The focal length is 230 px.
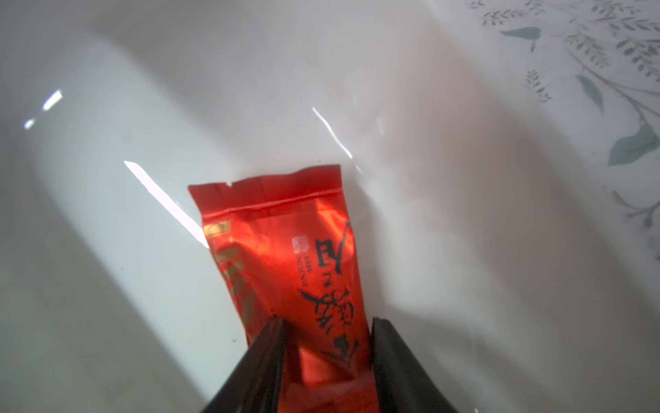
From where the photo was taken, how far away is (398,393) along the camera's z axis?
0.216 ft

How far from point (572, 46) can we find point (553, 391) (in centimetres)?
24.1

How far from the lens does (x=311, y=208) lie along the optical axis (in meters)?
0.093

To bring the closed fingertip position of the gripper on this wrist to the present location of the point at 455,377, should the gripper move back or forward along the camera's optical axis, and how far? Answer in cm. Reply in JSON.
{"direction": "forward", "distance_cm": 1.9}

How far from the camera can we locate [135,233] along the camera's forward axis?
9.8 centimetres

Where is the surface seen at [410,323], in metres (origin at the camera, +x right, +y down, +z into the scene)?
(0.047, 0.063, 0.129)

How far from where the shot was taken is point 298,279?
88 mm

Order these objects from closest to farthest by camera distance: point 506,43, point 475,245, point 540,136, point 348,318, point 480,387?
point 348,318 → point 480,387 → point 475,245 → point 540,136 → point 506,43

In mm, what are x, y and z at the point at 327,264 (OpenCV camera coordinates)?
(0, 22, 90)

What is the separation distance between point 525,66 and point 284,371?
0.268 m

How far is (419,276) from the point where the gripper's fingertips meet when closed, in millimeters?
70

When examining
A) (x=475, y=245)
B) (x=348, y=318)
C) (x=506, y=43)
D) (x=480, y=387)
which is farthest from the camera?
(x=506, y=43)

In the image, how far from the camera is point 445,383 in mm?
114

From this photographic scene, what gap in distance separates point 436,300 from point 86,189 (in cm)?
17.5

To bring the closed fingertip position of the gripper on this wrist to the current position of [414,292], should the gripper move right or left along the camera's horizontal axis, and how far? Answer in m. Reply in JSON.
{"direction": "right", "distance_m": 0.050}

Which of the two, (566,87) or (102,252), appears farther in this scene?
(566,87)

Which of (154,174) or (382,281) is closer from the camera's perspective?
(154,174)

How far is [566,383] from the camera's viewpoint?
105 millimetres

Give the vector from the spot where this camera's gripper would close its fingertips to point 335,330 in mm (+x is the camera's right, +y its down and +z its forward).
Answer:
(2, -6, -9)

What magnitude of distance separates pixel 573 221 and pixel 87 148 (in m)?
0.249

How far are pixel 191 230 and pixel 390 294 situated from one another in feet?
0.363

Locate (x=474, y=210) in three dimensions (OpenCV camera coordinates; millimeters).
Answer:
(95, 5, 149)

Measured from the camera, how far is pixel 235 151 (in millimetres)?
106

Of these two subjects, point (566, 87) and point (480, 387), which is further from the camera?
point (566, 87)

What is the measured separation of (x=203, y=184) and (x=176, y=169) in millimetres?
23

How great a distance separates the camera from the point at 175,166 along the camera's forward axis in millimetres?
102

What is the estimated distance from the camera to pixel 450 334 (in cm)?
12.3
